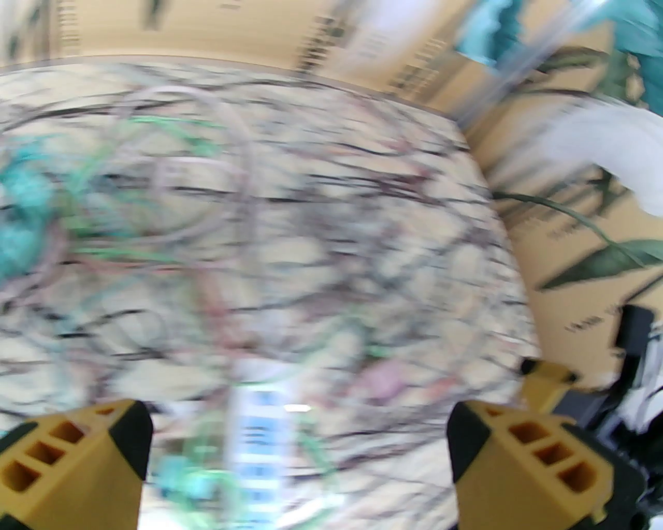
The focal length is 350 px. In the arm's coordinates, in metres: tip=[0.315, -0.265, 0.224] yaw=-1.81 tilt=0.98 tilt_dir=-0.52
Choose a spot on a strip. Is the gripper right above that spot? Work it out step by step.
Strip: at (259, 414)
Where the gripper would land: (190, 408)
Offset right in the picture ≈ 0.054 m
Offset up in the picture ≈ -0.001 m
Picture right, in the arm's axes = (cos(yaw), sin(yaw)) = (cos(-1.81), sin(-1.81)) = (-0.237, -0.972)
Picture up, in the arm's axes = (-sin(yaw), cos(yaw)) = (0.972, -0.237)
Move = offset right × picture right + offset up × picture up = 0.054 × (-0.237, -0.972) + (-0.001) × (0.972, -0.237) = (-0.014, -0.052) m
Goal = tip + move = (0.315, -0.265) + (-0.014, -0.052) = (0.301, -0.317) m
Length of the move = √((-0.014)² + (-0.052)²) = 0.054 m
Lined up (within 0.02 m)? 0.054 ≥ 0.02, so no
